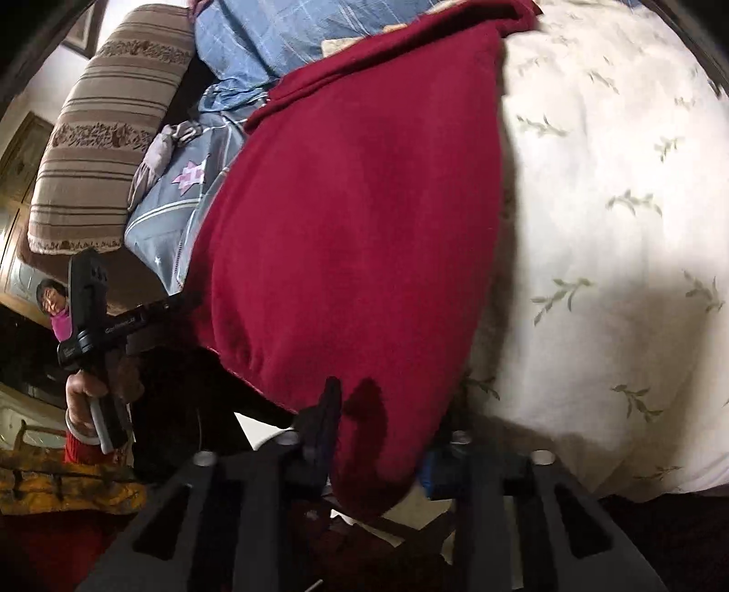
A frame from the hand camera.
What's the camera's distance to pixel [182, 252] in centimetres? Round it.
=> 37 centimeters
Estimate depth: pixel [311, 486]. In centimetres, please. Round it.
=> 6 centimeters
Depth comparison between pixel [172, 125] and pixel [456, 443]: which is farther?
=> pixel [172, 125]
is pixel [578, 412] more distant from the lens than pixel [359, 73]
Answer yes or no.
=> no
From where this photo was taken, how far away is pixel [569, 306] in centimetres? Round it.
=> 8 centimeters
